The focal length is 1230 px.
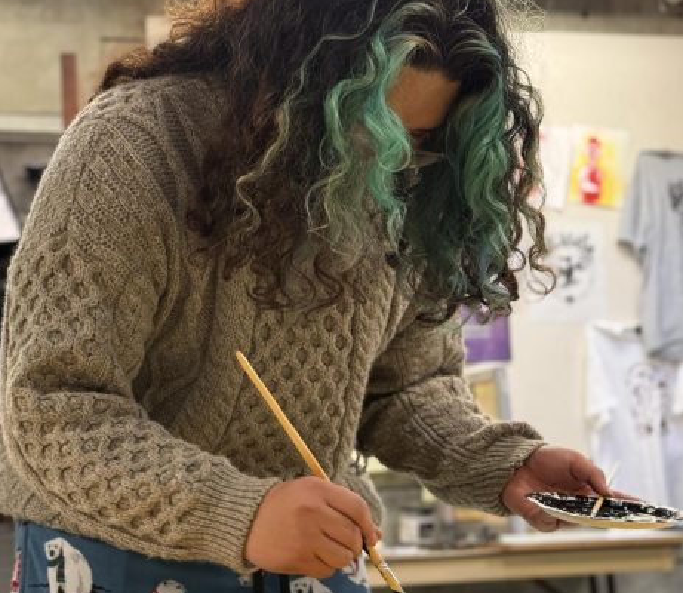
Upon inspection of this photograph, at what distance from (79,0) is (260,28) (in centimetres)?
403

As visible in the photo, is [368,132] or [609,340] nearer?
[368,132]

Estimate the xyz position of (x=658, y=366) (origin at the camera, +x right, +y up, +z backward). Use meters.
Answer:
(1.27, -0.28, -4.89)

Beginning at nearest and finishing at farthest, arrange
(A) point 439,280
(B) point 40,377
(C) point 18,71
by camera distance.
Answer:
1. (B) point 40,377
2. (A) point 439,280
3. (C) point 18,71

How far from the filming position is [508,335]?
479 centimetres

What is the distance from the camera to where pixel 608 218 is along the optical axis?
499cm

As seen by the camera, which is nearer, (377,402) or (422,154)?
(422,154)

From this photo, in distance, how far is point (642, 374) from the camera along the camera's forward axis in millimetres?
4871

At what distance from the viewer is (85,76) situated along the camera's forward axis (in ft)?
15.8

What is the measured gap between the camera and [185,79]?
3.98 ft

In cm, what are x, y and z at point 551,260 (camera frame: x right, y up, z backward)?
(84, 14, -487)

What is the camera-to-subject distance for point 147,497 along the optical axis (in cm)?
100

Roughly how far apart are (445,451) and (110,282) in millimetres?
482

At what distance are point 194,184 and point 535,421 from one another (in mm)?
3759

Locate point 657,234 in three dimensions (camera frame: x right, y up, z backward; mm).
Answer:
(1265, 246, -4910)

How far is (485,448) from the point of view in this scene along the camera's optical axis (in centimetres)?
135

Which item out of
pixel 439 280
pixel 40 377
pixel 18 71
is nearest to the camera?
pixel 40 377

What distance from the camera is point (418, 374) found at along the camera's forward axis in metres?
1.47

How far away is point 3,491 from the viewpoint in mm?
1179

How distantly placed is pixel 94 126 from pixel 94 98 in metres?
0.10

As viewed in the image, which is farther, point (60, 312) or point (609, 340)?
point (609, 340)

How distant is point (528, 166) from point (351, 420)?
0.31 meters

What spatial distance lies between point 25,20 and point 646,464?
3.00 meters
